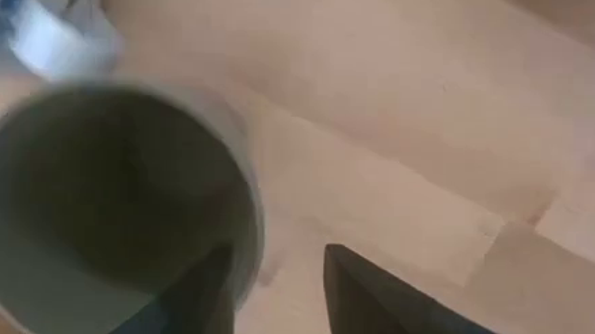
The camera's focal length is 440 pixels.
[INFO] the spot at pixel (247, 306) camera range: 25 centimeters
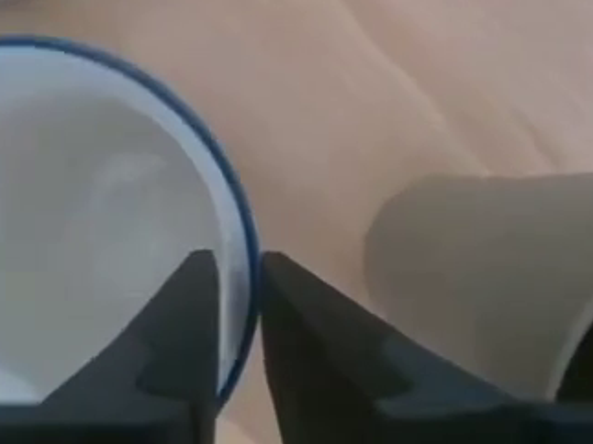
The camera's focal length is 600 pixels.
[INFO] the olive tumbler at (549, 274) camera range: 10 centimeters
